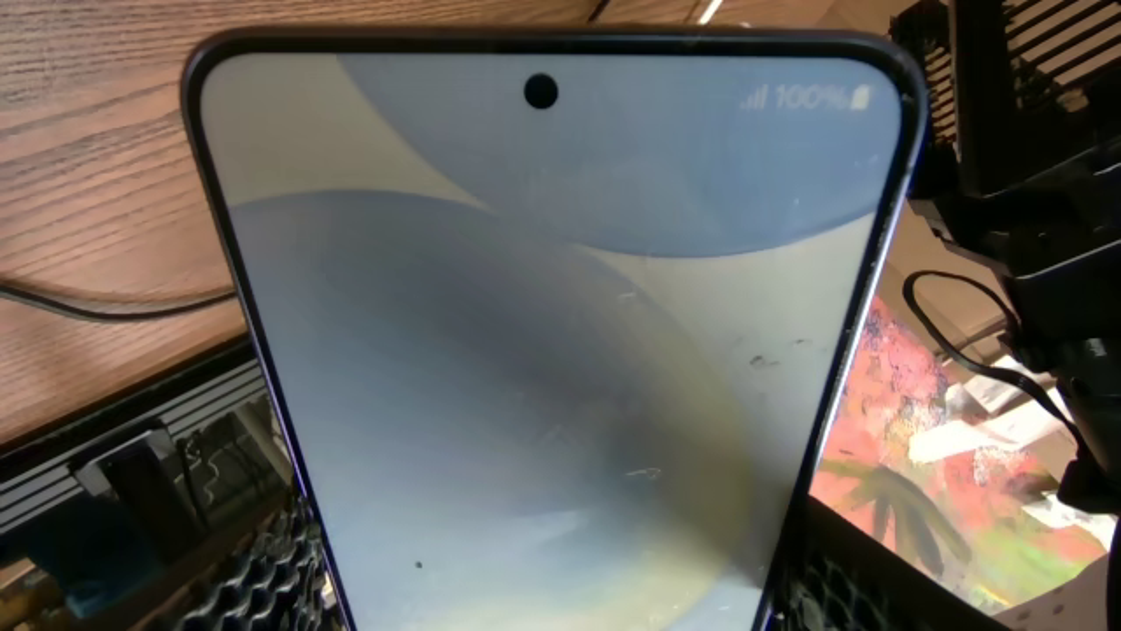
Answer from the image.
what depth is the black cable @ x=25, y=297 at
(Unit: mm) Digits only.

221

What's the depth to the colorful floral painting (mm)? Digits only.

878

